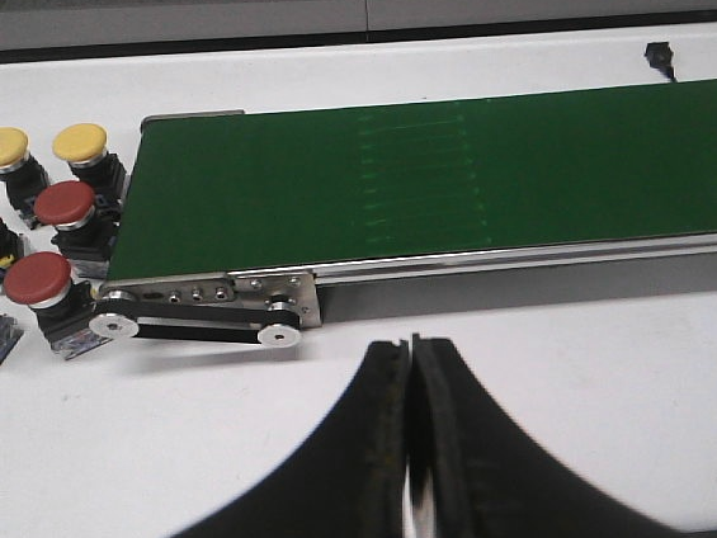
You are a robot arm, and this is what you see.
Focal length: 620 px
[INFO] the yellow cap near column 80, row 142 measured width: 3.7 cm
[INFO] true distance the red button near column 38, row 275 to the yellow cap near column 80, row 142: 11.9 cm
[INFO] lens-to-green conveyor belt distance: 43.2 cm
